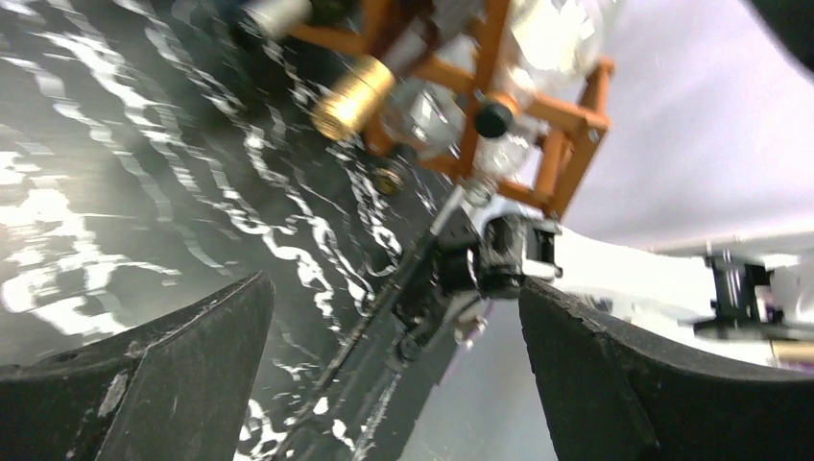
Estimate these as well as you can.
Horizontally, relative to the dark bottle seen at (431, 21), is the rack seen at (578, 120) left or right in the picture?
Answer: right
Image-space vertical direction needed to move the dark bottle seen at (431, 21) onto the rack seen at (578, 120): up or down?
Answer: down
